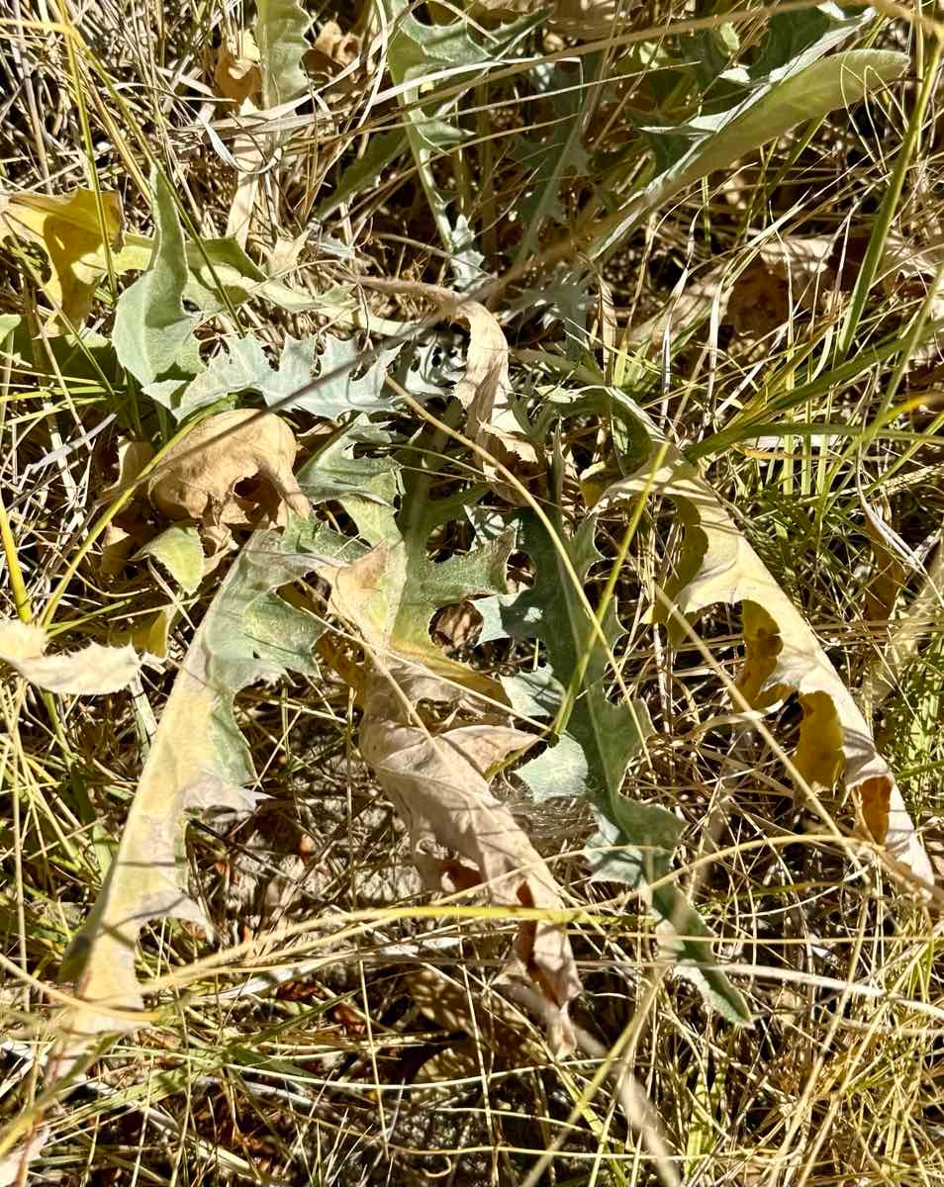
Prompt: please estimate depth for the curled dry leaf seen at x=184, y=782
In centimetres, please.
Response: 36.9 cm

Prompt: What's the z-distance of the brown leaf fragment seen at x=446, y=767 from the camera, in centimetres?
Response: 37.8 cm

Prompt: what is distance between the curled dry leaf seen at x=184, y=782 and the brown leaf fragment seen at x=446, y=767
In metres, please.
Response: 0.061 m

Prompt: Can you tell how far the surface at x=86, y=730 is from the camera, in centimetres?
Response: 45.7 cm

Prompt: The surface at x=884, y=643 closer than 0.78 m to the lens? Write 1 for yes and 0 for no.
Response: 1

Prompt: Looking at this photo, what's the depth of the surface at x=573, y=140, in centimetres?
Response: 46.0 cm

